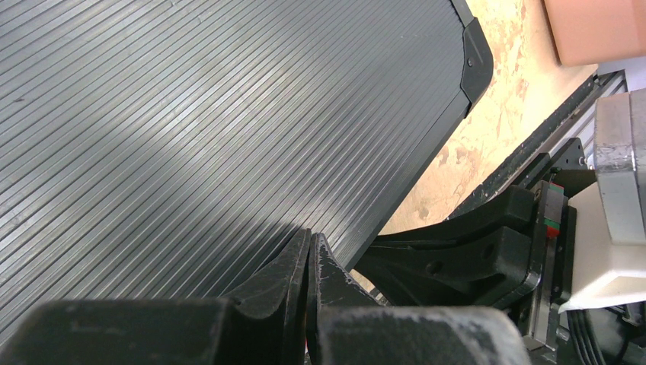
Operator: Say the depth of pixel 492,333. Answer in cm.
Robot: 3
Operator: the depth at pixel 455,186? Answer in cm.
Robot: 36
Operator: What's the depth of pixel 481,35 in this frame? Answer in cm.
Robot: 21
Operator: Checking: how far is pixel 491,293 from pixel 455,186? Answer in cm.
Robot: 23
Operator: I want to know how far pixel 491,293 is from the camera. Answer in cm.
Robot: 14
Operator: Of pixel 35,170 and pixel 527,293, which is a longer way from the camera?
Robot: pixel 527,293
